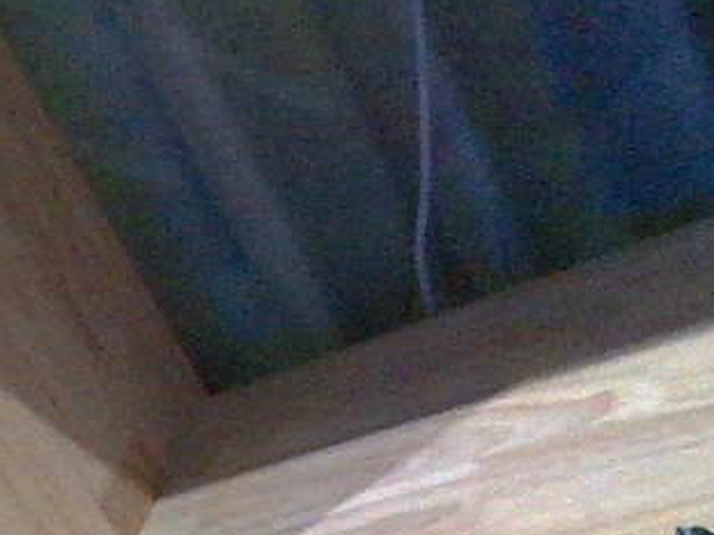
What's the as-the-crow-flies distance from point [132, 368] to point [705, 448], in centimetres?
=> Best guess: 35.4 cm.
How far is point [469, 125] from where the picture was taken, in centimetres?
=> That's 70.5 cm.
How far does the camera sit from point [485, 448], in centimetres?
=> Approximately 46.0 cm.
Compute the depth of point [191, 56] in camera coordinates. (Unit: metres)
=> Close to 0.710 m.
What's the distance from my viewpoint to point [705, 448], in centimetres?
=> I'd say 39.2 cm.
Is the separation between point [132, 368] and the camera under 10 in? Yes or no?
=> No
